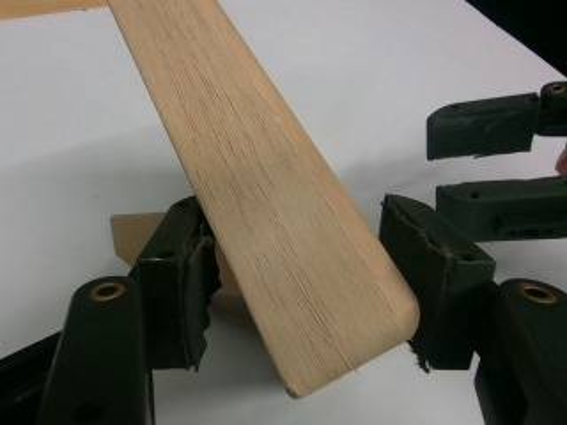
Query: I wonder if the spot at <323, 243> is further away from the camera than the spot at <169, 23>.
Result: no
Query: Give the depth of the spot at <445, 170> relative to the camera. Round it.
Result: 28 cm
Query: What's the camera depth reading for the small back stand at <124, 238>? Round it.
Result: 17 cm
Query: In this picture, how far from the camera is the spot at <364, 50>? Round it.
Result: 34 cm
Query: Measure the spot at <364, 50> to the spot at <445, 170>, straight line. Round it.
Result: 14 cm
